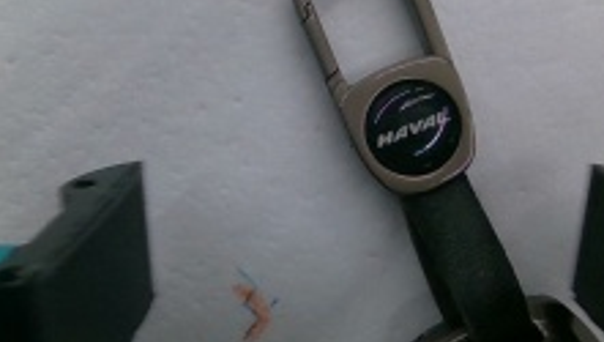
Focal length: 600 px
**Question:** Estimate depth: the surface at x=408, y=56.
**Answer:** Approx. 106 mm.

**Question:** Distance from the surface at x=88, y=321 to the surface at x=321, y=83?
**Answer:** Approx. 56 mm.

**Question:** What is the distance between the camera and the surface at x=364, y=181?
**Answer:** Approx. 108 mm.

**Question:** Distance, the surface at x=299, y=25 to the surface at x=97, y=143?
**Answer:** Approx. 41 mm.

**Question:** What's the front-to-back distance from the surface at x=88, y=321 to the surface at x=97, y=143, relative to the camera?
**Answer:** Approx. 33 mm.

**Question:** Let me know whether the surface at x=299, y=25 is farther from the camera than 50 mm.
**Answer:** Yes.

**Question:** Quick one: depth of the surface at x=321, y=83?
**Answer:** Approx. 106 mm.

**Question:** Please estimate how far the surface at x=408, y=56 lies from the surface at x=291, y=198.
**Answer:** Approx. 33 mm.

